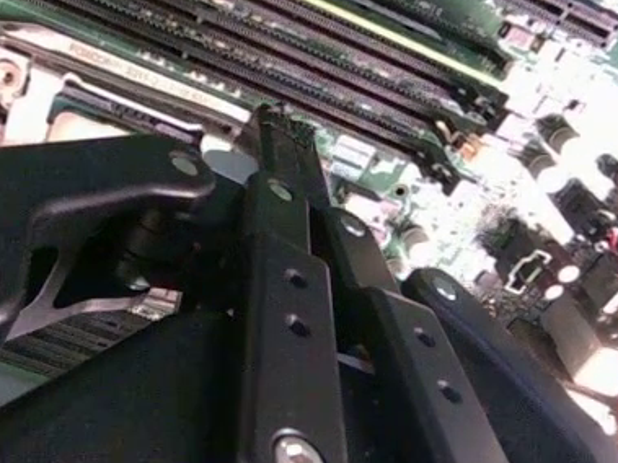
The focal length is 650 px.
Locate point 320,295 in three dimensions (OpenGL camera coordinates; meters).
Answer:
(0.001, -0.009, -0.093)

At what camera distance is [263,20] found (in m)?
0.162

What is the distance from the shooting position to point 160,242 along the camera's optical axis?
107 millimetres

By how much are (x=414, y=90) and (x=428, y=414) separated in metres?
0.112

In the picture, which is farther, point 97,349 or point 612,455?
point 97,349

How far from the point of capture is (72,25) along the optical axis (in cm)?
15.8

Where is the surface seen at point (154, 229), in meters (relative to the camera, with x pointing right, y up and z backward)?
(-0.026, 0.000, -0.106)

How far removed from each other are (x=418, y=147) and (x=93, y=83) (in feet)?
0.291

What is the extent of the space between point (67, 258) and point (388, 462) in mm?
54

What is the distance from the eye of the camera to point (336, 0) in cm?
13.5

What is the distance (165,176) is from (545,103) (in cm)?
11.9

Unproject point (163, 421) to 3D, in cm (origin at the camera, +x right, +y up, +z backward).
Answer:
(-1.6, -2.1, -7.1)

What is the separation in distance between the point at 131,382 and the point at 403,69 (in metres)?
0.119

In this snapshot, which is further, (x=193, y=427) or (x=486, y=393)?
(x=486, y=393)

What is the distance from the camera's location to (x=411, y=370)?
0.288 feet

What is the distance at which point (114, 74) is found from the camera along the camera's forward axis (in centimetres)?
16.5

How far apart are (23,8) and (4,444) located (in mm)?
132

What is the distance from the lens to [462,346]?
11.2 cm

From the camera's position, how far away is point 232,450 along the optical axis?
0.215ft

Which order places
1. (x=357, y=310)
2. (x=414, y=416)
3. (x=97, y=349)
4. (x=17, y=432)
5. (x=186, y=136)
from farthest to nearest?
(x=97, y=349)
(x=186, y=136)
(x=357, y=310)
(x=414, y=416)
(x=17, y=432)

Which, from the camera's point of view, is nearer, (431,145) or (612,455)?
(612,455)

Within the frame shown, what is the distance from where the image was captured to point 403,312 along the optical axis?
99 millimetres

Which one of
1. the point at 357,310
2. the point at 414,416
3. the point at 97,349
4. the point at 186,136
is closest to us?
the point at 414,416
